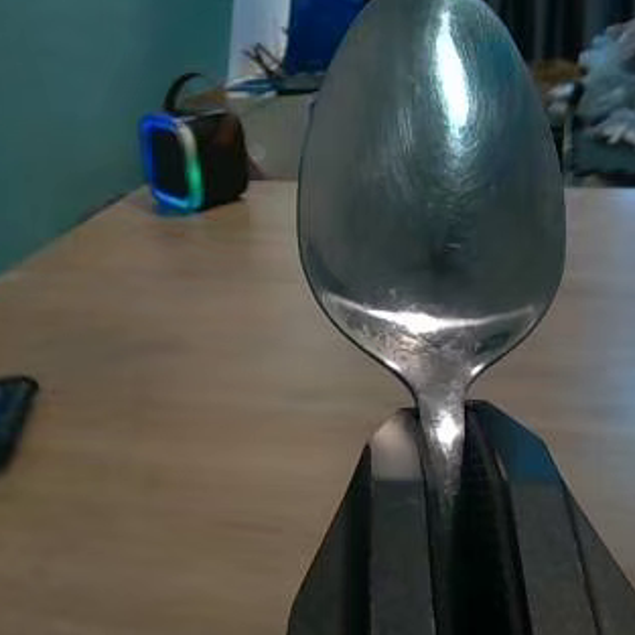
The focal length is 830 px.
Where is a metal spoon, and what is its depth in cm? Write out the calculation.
Position in the image: (429, 185)
Edges: (311, 286), (556, 286)
Size in pixels = 556 - 311 = 245 px
Real size ≈ 3.9 cm
Depth = focal length · real size / size in pixels = 830 · 3.9 / 245 = 13.2 cm
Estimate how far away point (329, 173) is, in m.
0.13
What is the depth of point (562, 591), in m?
0.07
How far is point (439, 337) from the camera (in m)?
0.12
